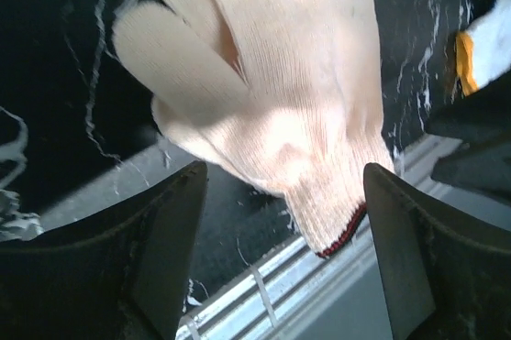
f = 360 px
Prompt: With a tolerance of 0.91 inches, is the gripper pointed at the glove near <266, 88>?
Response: yes

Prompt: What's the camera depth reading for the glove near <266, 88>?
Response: 6.7 inches

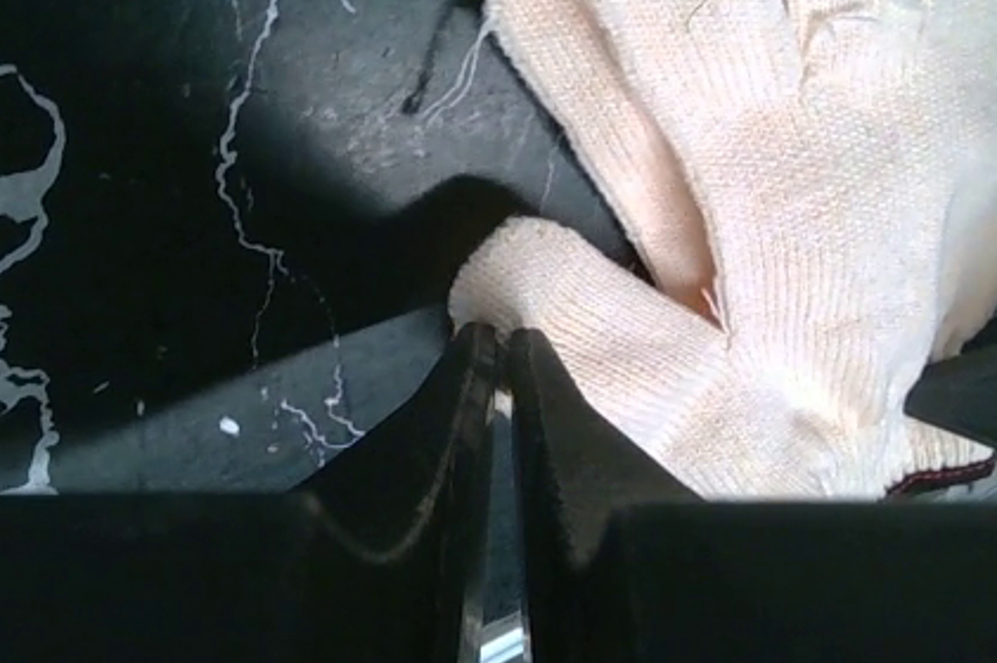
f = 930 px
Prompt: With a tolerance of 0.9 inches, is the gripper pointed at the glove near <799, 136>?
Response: no

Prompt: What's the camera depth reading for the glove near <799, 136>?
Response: 5.8 inches

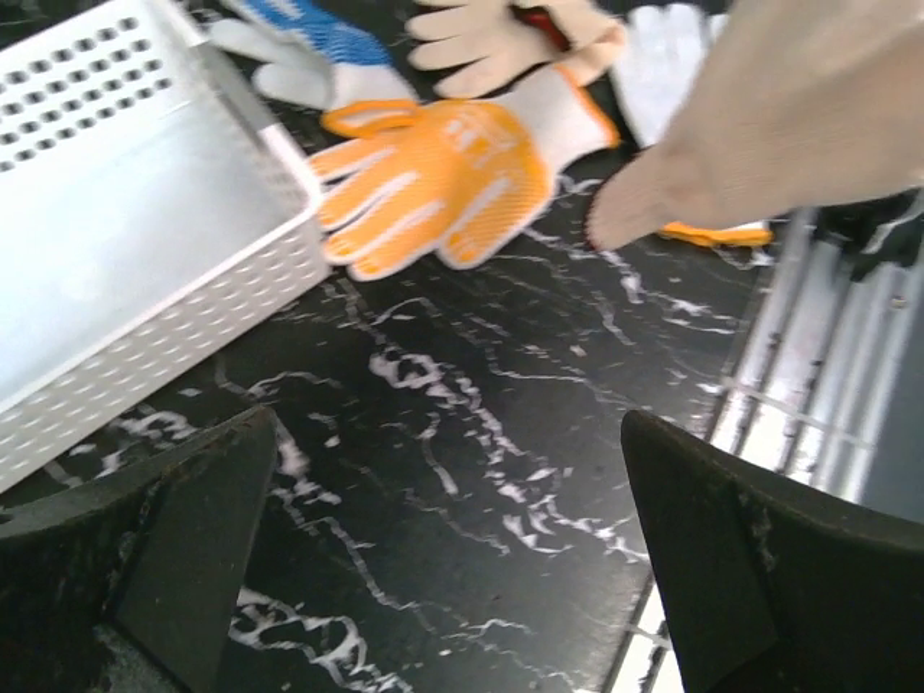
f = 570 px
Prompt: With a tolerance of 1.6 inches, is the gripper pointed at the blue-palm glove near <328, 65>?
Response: no

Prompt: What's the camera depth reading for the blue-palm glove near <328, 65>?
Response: 15.9 inches

